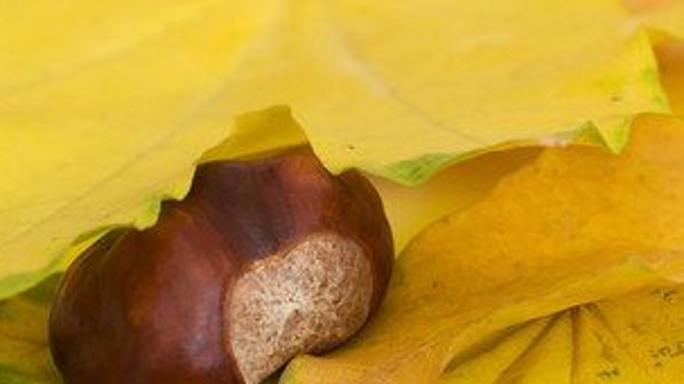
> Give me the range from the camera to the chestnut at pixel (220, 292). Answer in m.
0.188 metres.
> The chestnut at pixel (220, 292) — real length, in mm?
33 millimetres.
